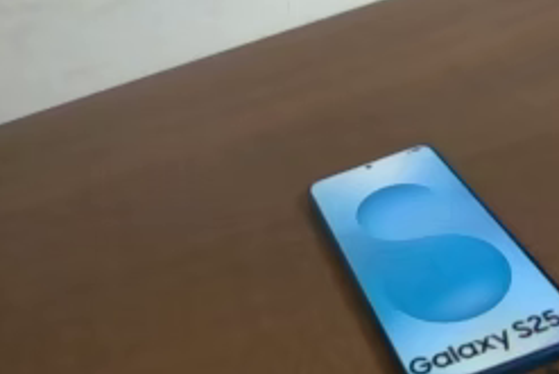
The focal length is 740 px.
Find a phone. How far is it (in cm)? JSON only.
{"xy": [476, 318], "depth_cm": 30.5}
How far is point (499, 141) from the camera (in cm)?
41.8
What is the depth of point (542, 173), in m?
0.39
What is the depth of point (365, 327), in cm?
32.9
